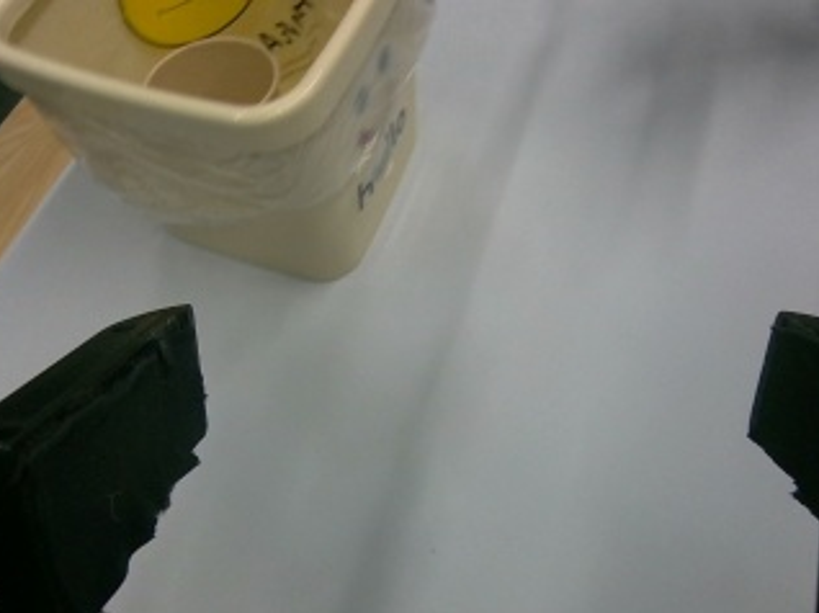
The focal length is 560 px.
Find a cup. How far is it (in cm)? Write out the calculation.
Location: (217, 70)
Opposite edges: (164, 58), (276, 77)
Size in pixels = √((276 - 164)² + (77 - 58)²) = 114 px
True size ≈ 6.5 cm
Distance = focal length · true size / size in pixels = 560 · 6.5 / 114 = 31.9 cm
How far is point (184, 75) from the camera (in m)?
0.337
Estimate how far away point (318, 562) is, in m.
0.280
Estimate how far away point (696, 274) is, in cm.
33.5
